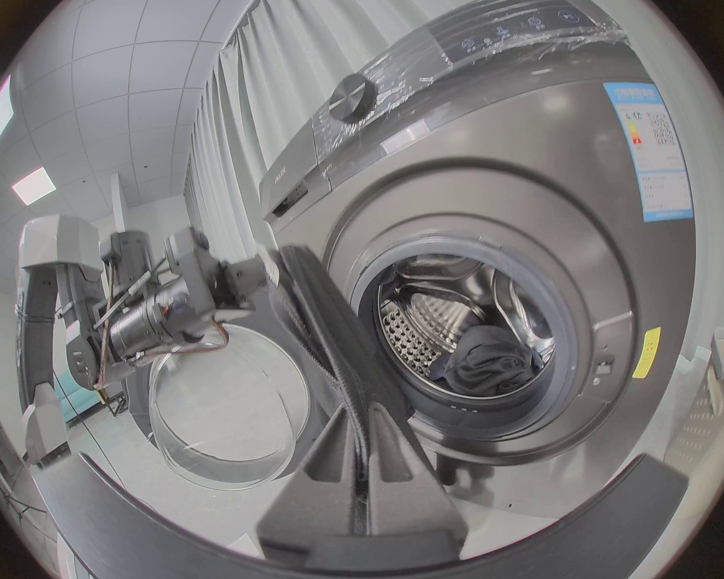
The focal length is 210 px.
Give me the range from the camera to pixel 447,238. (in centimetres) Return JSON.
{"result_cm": 19.8}
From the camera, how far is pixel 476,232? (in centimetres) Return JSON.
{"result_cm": 18.1}
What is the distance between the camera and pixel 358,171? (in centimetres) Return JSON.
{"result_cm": 22.4}
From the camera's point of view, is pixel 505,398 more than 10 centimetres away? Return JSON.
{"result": true}
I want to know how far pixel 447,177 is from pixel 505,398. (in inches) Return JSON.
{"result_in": 13.6}
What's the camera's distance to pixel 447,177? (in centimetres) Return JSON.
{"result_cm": 17.6}
